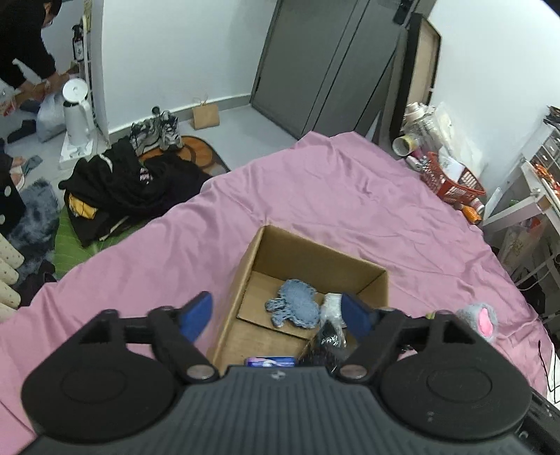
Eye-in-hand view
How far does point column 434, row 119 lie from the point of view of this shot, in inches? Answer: 26.8 inches.
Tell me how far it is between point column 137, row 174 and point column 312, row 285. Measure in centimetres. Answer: 71.0 centimetres.
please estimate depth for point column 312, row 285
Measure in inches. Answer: 12.7 inches.
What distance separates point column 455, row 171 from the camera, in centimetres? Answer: 57.4 centimetres.
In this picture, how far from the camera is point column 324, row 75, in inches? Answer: 43.0 inches.
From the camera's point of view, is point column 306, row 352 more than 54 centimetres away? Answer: No.
